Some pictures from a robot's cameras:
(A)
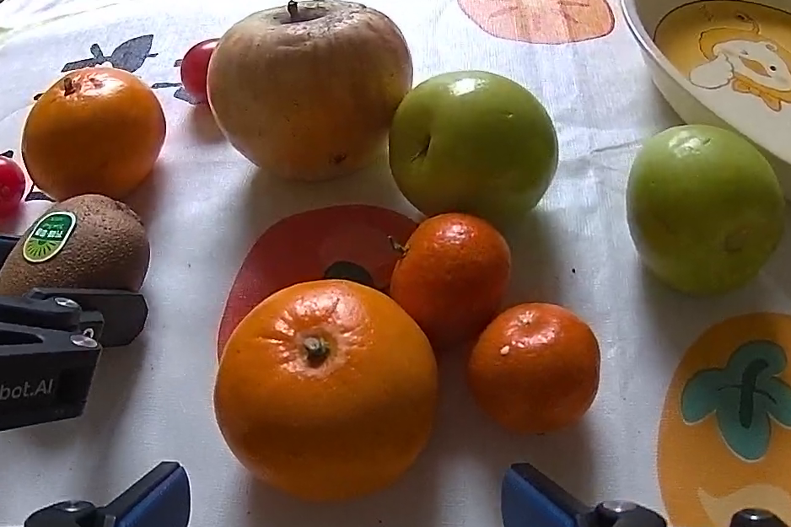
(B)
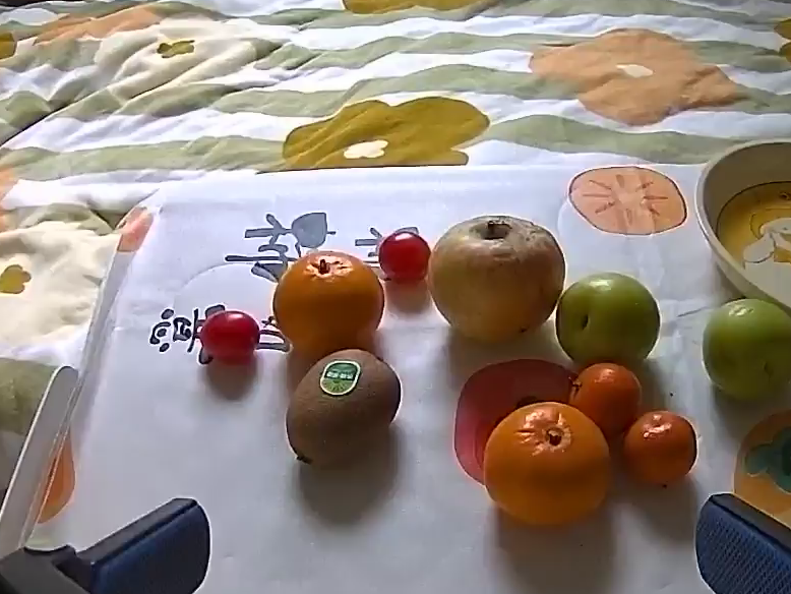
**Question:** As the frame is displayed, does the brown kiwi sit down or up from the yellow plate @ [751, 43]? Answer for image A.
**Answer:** down

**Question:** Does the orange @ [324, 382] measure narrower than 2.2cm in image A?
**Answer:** no

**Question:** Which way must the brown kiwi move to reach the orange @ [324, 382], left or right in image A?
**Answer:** right

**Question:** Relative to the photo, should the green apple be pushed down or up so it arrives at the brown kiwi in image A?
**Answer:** down

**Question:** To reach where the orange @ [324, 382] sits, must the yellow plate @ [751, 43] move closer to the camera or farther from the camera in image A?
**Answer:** closer

